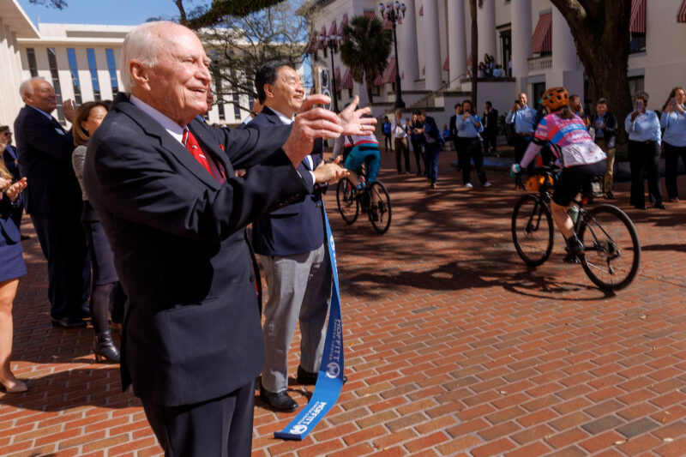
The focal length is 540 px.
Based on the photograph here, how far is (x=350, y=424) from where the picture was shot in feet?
10.9

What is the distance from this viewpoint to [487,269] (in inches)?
256

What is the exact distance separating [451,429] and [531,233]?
3.84 meters

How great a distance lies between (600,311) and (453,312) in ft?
4.30

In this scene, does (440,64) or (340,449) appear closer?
(340,449)

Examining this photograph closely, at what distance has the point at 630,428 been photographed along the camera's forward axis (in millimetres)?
3078

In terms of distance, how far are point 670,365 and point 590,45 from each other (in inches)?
461

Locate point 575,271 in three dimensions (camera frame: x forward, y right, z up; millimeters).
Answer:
(6156, 2650, -488)

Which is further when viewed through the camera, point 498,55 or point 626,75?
point 498,55

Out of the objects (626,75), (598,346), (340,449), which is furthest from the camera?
(626,75)

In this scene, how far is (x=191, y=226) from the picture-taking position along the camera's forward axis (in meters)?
1.48

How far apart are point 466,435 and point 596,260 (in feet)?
10.4

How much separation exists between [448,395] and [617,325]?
1.90 m

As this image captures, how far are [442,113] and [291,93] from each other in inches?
1062

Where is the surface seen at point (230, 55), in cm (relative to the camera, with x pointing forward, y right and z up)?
(3356, -700, 1075)

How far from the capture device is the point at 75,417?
3.64m

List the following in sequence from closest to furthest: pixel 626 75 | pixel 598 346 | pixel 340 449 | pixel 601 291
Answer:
1. pixel 340 449
2. pixel 598 346
3. pixel 601 291
4. pixel 626 75

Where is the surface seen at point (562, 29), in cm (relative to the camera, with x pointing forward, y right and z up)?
(2647, 1077, 974)

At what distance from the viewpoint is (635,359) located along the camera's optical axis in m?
3.91

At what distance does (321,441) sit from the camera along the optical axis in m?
3.16

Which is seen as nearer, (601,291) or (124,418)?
(124,418)

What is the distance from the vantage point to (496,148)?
23.5 metres

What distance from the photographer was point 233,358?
1765 mm
